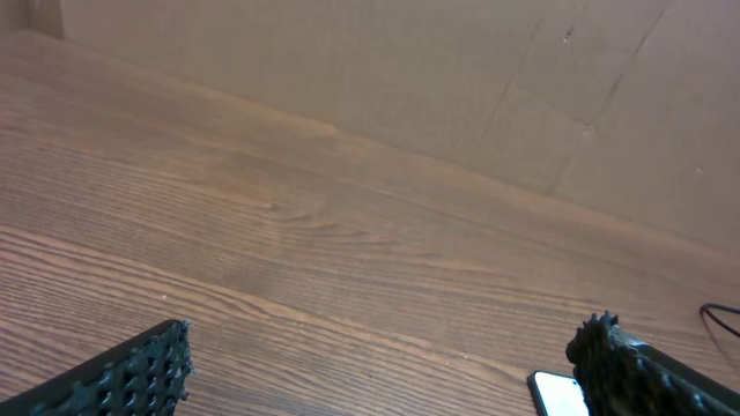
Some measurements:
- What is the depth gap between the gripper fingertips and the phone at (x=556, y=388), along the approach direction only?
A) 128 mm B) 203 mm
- A
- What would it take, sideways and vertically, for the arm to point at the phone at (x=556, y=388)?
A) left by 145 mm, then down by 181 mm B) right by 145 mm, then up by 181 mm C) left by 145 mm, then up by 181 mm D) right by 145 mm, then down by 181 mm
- D
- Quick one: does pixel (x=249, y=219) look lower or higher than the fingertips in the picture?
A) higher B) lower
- A
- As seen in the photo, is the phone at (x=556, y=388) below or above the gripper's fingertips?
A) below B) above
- A
